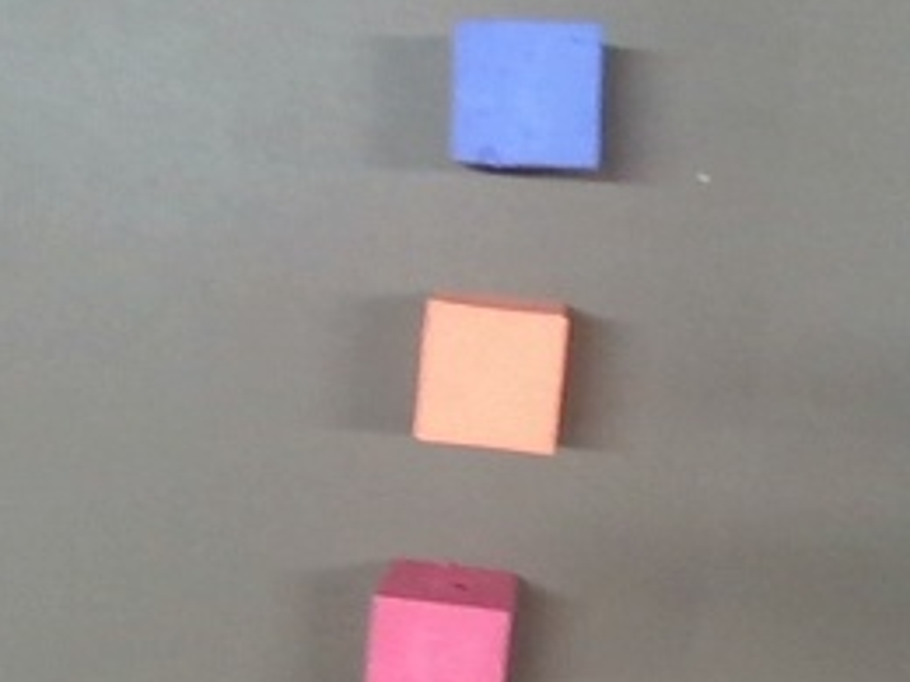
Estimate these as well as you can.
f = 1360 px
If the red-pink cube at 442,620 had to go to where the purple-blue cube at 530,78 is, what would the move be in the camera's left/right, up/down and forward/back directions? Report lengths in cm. 3.9 centimeters right, then 23.2 centimeters up, then 3.3 centimeters back
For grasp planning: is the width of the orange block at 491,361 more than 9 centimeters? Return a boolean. false
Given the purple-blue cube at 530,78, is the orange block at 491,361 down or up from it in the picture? down
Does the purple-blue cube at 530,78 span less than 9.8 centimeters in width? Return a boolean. true
